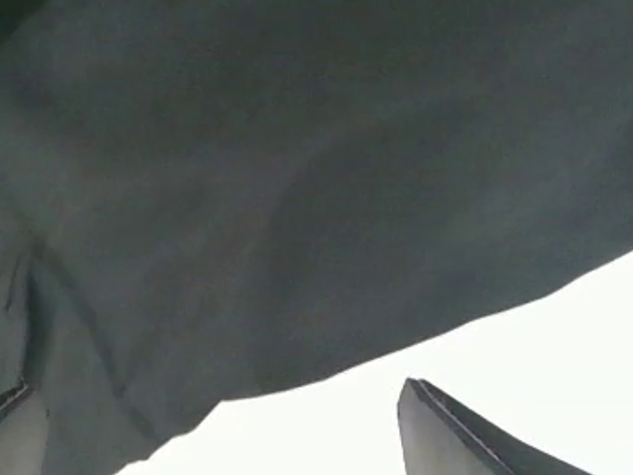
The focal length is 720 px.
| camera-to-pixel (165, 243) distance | 25.2 cm. |
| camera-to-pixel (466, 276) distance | 21.5 cm. |
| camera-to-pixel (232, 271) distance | 24.7 cm. |
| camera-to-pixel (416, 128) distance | 21.2 cm. |
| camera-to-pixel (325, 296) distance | 23.5 cm. |
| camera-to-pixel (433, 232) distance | 21.6 cm. |
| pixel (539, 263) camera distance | 20.6 cm. |
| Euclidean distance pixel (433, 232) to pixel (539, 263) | 3.0 cm. |
